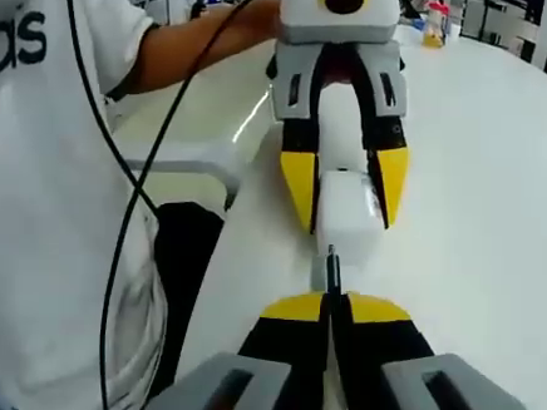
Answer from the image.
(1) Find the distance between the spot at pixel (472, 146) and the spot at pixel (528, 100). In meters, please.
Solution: About 0.401 meters apart.
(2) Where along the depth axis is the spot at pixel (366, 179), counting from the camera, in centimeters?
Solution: 15.4 centimeters or so.
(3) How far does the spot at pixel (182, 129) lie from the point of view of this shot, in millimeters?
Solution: 2005 millimeters, roughly.
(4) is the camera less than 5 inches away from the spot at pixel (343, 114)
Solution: No
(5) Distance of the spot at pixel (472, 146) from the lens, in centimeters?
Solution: It's 22.8 centimeters away.
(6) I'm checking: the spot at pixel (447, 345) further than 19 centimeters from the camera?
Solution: No
